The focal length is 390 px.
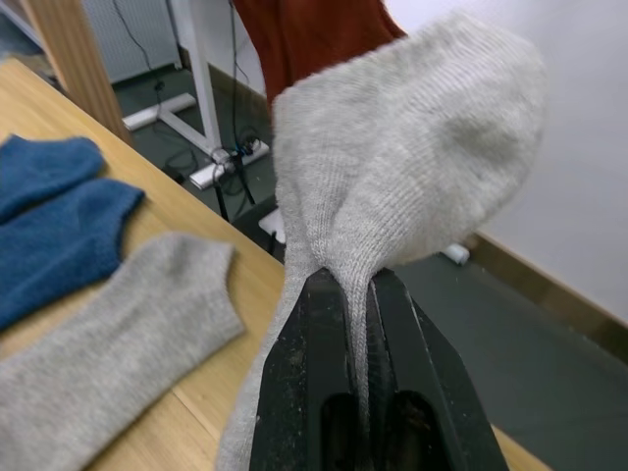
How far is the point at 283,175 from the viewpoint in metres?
0.12

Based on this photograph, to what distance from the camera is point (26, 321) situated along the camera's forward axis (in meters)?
0.24

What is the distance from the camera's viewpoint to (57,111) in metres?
0.39

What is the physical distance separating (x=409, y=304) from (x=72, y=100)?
482 millimetres

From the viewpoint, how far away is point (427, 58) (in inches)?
4.16

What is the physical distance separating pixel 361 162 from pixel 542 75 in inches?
2.27

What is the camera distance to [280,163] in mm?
119

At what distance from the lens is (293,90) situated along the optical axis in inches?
4.62

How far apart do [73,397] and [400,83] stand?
217 mm

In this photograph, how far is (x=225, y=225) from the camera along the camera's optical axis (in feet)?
0.95

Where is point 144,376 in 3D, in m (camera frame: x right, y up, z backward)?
(-0.093, -0.077, -0.206)

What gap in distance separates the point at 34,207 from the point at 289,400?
0.33m

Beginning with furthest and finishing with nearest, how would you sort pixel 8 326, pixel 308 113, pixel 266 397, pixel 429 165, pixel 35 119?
1. pixel 35 119
2. pixel 8 326
3. pixel 308 113
4. pixel 429 165
5. pixel 266 397

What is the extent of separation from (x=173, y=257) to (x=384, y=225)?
0.21 metres

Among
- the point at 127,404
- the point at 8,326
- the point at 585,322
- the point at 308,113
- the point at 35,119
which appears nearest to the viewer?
the point at 308,113

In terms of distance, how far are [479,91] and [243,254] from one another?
205 mm

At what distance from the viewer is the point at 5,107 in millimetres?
395

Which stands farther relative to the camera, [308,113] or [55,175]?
[55,175]

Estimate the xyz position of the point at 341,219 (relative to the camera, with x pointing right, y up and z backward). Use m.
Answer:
(0.006, 0.004, -0.091)

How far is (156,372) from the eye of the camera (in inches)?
8.20

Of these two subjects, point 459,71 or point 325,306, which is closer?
point 325,306

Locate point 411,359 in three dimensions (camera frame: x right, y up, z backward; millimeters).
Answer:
(16, -21, -63)

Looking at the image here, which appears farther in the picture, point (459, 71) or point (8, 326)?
point (8, 326)
